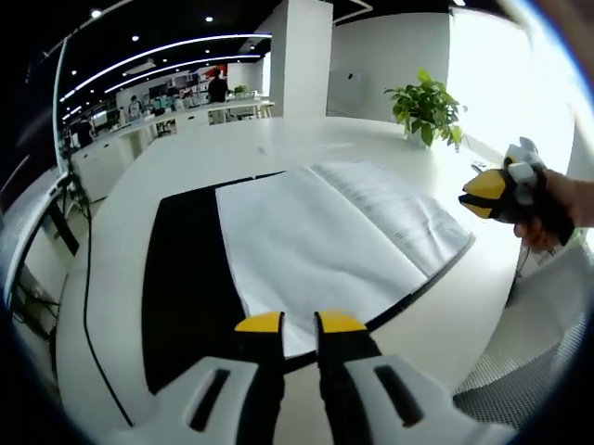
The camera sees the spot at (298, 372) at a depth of 0.4 ft.
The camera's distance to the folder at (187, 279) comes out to 0.6 ft.
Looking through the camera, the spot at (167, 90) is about 11.2 ft away.
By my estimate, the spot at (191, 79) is 10.5 ft from the camera.
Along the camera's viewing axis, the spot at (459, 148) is 3.2 ft out.
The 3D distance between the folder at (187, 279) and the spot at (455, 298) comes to 1.0 ft.
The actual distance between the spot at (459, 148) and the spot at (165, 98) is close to 19.9 ft.
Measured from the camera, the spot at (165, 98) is 11.6 ft away.
